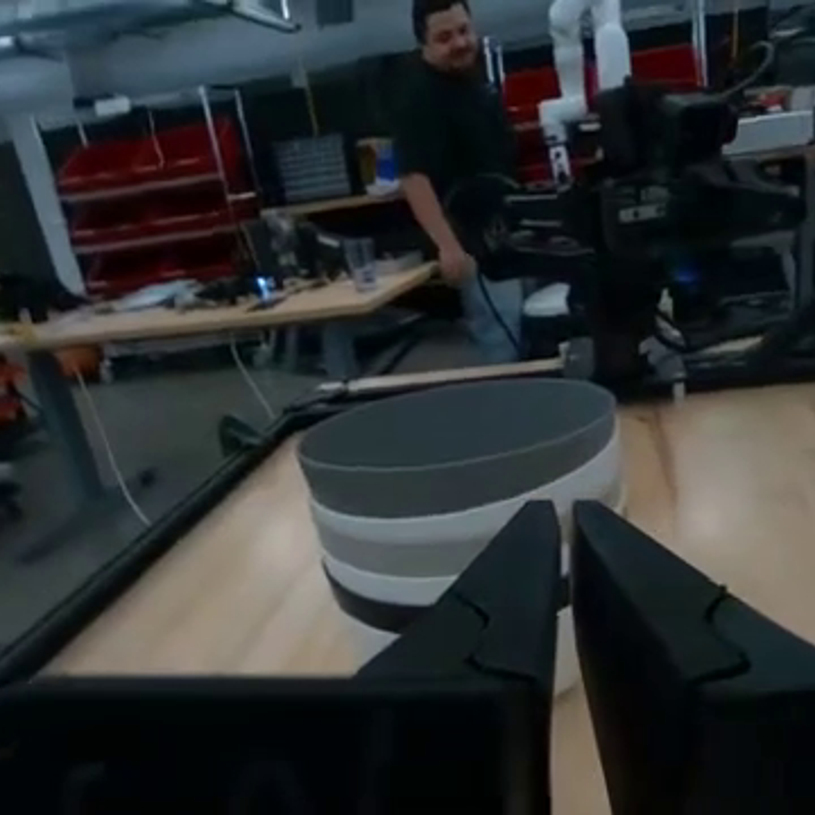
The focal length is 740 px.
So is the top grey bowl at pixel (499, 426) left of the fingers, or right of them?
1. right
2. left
2
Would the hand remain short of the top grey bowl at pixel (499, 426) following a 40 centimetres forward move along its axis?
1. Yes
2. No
2
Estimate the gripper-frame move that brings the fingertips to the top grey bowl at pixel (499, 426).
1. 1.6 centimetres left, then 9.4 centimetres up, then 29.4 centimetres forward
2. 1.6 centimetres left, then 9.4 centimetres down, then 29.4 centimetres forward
2
